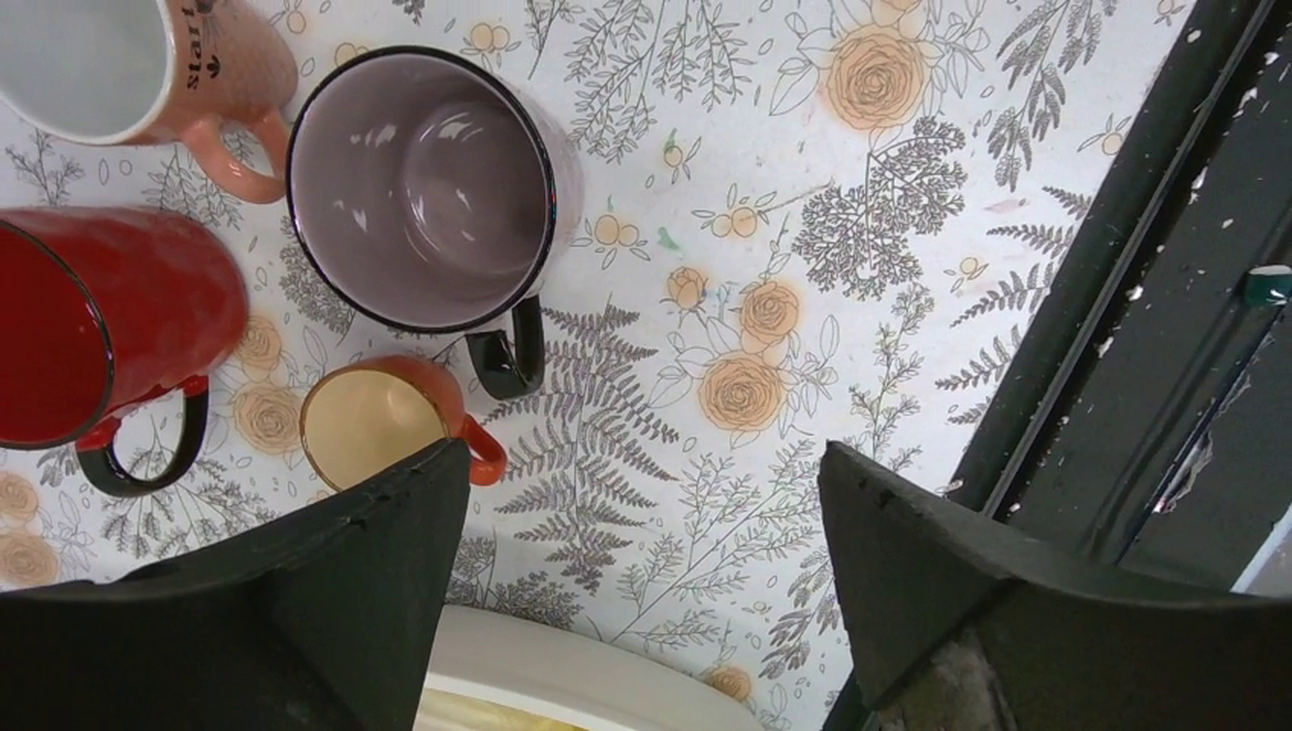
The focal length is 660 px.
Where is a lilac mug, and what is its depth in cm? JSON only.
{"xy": [433, 166], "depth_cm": 28.9}
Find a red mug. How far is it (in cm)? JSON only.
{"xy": [122, 290], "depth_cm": 23.9}
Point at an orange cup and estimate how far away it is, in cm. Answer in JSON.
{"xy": [383, 404], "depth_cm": 26.6}
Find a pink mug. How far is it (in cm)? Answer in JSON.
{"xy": [127, 72], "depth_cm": 22.2}
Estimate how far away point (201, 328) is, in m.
0.278
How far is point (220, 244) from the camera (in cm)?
30.2
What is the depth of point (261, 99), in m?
0.254
